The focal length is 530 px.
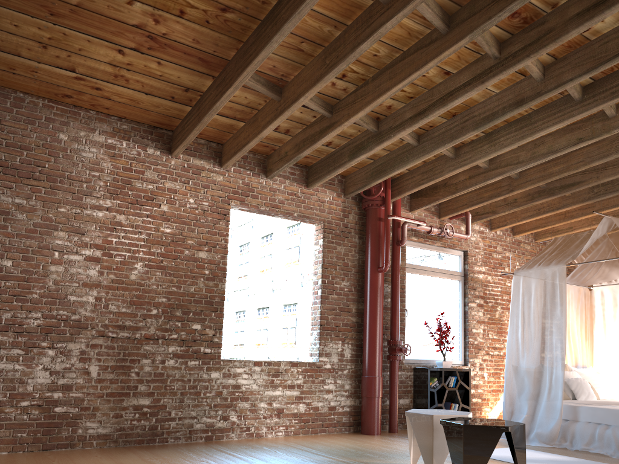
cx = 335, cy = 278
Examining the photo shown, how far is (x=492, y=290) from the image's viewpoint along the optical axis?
341 inches

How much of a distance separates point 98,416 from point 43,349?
0.83 meters

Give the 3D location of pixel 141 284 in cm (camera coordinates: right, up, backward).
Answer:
(-203, -7, -557)

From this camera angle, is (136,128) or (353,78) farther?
(136,128)

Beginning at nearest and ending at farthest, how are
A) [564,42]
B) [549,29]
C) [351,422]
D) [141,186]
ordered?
1. [549,29]
2. [564,42]
3. [141,186]
4. [351,422]

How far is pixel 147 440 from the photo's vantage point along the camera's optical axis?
5.43 meters

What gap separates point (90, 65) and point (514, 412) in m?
5.97

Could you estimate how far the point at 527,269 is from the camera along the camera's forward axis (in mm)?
6761

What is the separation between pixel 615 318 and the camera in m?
7.62

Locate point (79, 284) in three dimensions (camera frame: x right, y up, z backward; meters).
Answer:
(-2.52, -0.06, -5.23)

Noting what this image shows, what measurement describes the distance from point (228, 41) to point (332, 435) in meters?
4.52

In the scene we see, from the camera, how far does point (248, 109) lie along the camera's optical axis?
17.9 ft

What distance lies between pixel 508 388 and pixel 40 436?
520cm

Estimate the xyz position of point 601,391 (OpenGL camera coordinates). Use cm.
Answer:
(358, -153, -718)

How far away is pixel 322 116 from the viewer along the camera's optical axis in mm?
5543

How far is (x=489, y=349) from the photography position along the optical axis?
8.46m

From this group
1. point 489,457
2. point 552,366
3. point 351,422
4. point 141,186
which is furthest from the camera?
point 351,422

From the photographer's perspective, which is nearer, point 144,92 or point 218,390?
point 144,92

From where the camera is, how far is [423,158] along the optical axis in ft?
19.6

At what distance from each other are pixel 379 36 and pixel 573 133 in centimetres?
289

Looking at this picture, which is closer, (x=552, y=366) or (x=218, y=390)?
(x=218, y=390)

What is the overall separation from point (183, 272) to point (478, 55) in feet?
12.0

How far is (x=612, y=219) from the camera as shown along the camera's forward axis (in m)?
6.07
